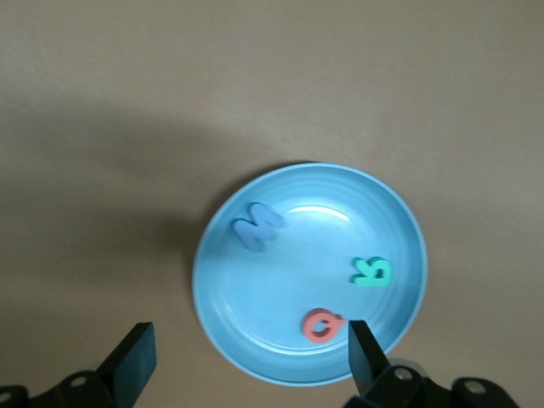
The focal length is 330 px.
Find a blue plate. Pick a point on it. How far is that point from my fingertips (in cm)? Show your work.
Where the fingertips would meet: pixel (251, 325), depth ≈ 16.4 cm
Blue plate: pixel (297, 264), depth ≈ 29.1 cm
Ahead = object depth − fingertip depth = 29.1 − 16.4 = 12.7 cm
Right of the fingertips ≈ 3.2 cm
Down from the fingertips ≈ -0.7 cm
Distance = √(ahead² + right² + down²) = √(12.7² + 3.2² + (-0.7)²) = 13.1 cm
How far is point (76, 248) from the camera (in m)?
0.269
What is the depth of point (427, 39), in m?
0.274
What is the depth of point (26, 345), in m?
0.278
